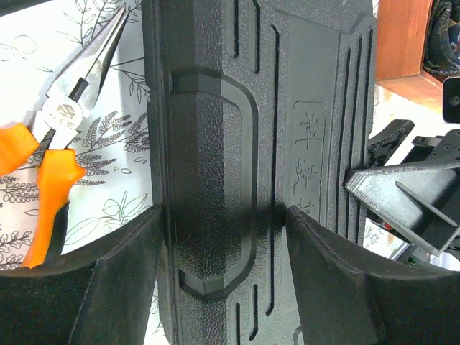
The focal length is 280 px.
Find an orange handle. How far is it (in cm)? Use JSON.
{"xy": [18, 143], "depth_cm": 11.1}
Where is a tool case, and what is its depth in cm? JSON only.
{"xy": [261, 84], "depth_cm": 12.3}
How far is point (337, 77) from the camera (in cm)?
16.0
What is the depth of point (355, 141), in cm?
18.2
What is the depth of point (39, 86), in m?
0.128
